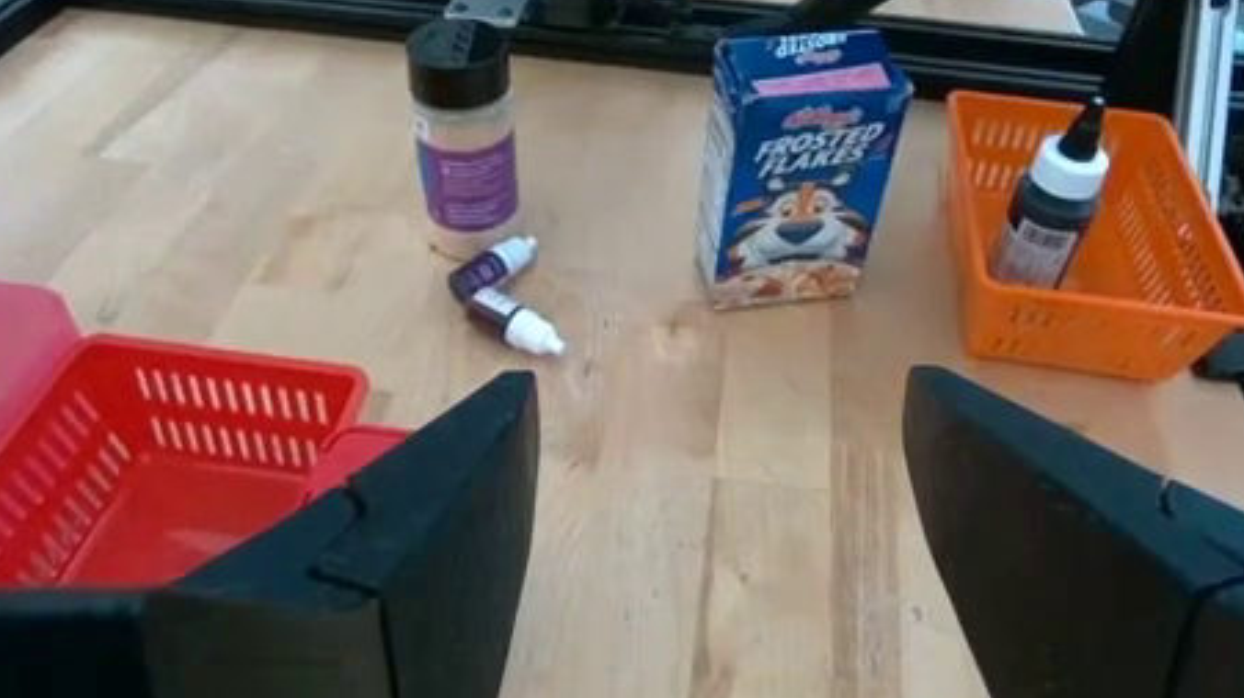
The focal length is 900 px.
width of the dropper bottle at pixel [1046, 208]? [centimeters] 3.1 cm
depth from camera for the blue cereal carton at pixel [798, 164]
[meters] 0.374 m
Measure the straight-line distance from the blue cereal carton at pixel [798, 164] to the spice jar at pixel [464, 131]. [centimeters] 14.7 cm
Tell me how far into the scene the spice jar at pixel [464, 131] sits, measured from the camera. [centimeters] 39.7 cm
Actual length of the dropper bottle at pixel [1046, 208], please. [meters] 0.085 m
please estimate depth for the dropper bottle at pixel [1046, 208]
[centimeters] 37.3 cm
